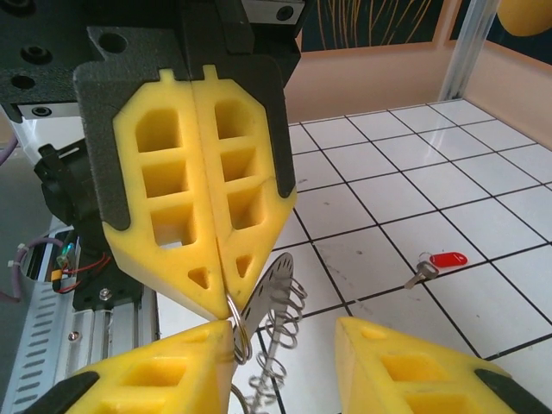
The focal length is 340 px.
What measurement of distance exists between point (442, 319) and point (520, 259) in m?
0.153

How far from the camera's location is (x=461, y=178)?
0.549 meters

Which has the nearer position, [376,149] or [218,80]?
[218,80]

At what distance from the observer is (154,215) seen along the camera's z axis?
0.273 feet

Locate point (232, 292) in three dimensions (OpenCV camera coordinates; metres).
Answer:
(-0.012, 0.022, 0.091)

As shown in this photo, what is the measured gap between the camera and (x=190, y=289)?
86 mm

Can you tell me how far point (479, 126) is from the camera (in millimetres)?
679

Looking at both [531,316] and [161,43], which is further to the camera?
[531,316]

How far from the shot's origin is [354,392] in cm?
7.0

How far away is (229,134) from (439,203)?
476 millimetres

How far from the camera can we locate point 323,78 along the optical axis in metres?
0.713

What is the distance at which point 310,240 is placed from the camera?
17.65 inches

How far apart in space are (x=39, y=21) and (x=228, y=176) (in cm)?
5.9

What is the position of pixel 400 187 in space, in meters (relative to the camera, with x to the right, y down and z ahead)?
(0.195, -0.036, 0.532)

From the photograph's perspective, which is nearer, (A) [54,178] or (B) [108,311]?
(A) [54,178]

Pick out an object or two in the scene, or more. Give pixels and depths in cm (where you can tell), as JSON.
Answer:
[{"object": "red-headed key", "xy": [447, 258], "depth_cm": 42.2}, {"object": "perforated metal disc", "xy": [274, 289]}]

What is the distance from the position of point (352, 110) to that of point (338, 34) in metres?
0.169

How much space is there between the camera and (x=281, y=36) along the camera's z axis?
128 millimetres
